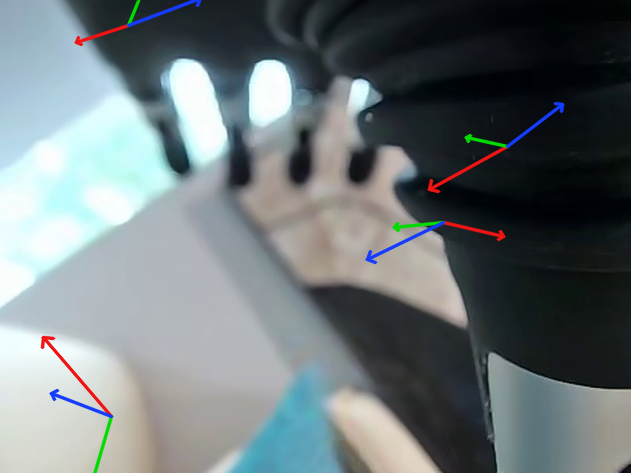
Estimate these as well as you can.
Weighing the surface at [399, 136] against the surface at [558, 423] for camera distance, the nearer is the surface at [399, 136].
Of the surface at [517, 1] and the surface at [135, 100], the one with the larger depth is the surface at [135, 100].
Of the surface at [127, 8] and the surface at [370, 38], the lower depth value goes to the surface at [370, 38].
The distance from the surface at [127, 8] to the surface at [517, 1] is 3 inches.
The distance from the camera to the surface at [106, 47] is 4 inches.
